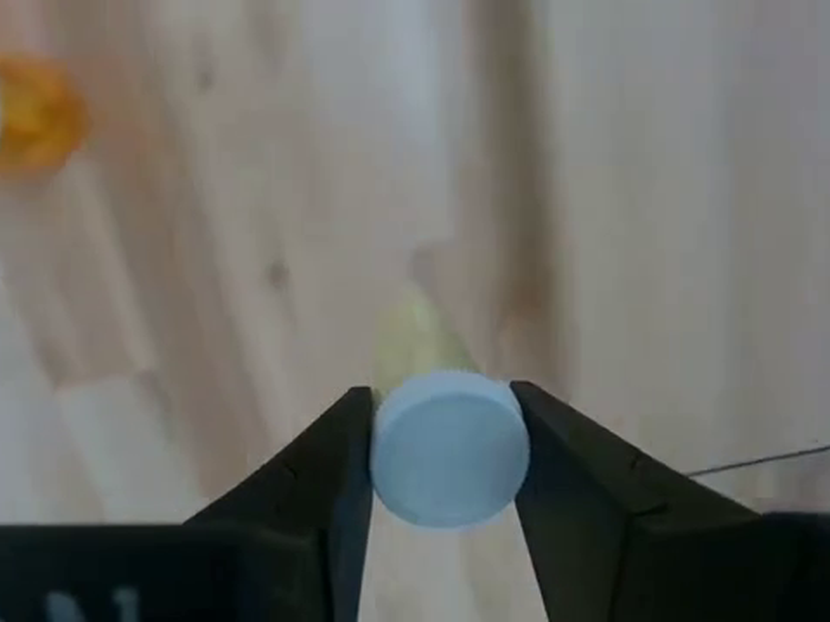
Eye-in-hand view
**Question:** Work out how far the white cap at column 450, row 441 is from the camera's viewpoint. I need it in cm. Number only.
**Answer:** 8.5

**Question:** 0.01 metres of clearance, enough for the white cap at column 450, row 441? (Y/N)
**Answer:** N

